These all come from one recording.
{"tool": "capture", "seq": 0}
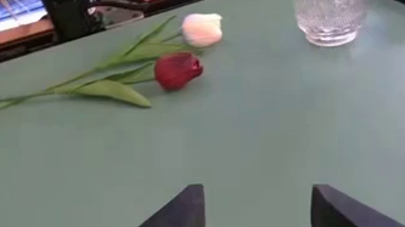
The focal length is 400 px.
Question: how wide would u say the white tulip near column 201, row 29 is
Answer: 4.4 centimetres

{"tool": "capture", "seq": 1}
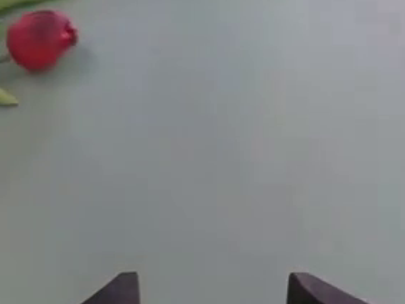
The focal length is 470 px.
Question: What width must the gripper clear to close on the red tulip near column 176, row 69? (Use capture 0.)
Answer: 4.5 centimetres

